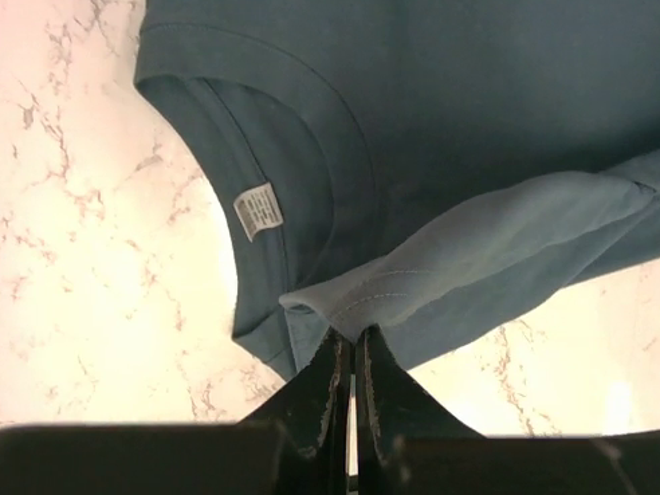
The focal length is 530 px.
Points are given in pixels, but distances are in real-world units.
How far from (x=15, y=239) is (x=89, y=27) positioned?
0.131 meters

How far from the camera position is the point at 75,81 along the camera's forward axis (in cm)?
29.4

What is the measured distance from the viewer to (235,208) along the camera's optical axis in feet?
1.044

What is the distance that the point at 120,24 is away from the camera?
0.287 metres

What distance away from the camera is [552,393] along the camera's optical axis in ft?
1.229

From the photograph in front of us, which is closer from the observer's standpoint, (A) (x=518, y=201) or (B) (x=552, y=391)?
(A) (x=518, y=201)

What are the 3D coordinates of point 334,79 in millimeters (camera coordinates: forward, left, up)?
(300, -3, 95)

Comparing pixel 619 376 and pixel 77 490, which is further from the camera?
pixel 619 376

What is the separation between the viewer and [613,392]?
37.8 centimetres

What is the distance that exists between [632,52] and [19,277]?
39.2 cm

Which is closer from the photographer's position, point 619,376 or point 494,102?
point 494,102

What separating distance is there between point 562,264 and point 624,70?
0.122m

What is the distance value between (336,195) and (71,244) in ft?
0.529

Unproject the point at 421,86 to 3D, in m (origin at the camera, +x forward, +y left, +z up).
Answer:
(0.303, -0.053, 0.093)

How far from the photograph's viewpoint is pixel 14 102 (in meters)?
0.296

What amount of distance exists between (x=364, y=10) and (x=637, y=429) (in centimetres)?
36.6

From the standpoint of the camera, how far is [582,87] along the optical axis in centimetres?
30.7

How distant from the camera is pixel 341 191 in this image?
12.55 inches

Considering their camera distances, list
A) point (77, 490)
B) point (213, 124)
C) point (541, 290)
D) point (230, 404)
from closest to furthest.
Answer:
point (77, 490) < point (213, 124) < point (541, 290) < point (230, 404)

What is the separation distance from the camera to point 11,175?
1.012ft

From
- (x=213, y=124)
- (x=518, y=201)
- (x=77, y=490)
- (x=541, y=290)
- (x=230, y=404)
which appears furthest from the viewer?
(x=230, y=404)

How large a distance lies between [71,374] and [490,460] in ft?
1.220

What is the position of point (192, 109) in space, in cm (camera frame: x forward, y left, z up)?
(30.1, 7.7, 7.7)
